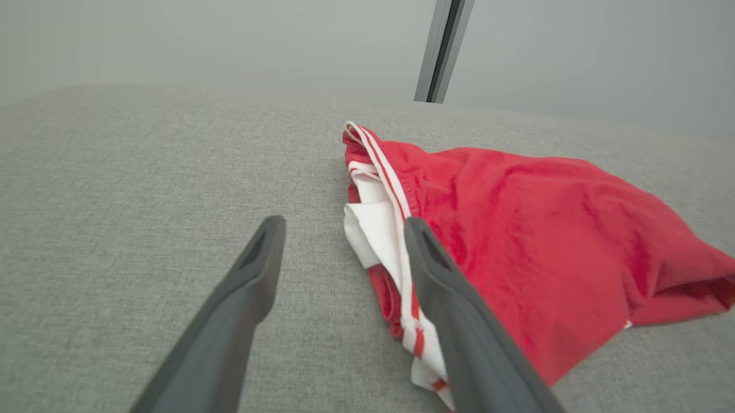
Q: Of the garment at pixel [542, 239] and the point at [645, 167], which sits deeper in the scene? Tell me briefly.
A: Probably the point at [645, 167].
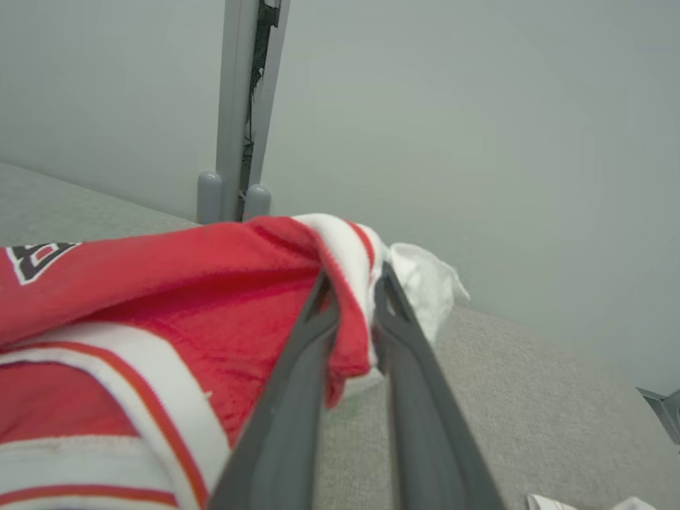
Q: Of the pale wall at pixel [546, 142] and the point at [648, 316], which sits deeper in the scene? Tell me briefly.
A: Probably the point at [648, 316].
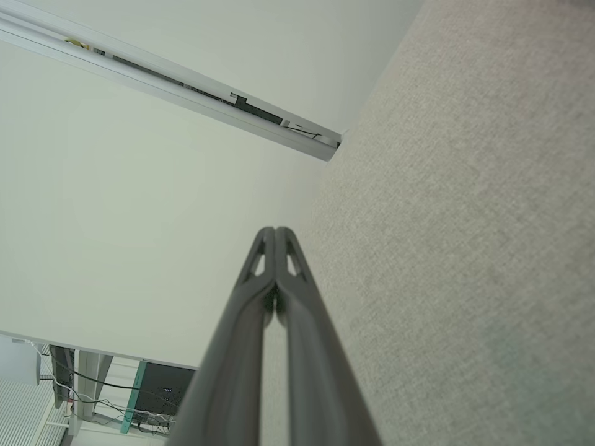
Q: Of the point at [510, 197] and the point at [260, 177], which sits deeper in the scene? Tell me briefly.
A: Probably the point at [260, 177].
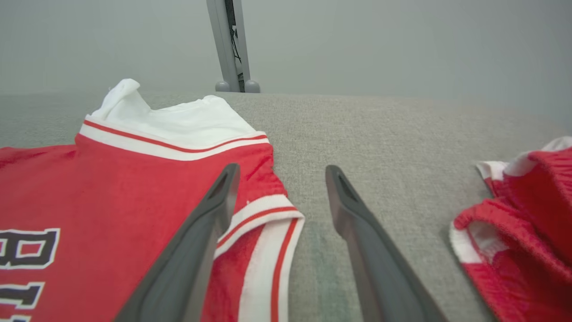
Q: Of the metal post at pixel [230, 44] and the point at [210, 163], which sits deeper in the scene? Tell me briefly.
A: Probably the metal post at pixel [230, 44].
